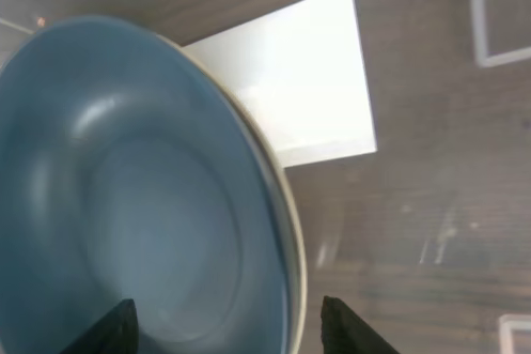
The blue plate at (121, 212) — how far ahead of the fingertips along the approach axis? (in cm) 12.1
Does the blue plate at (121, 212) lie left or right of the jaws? left
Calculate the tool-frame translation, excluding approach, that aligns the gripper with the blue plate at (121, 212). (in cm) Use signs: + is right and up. (-6.4, -3.2)
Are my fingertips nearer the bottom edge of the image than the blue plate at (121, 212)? yes
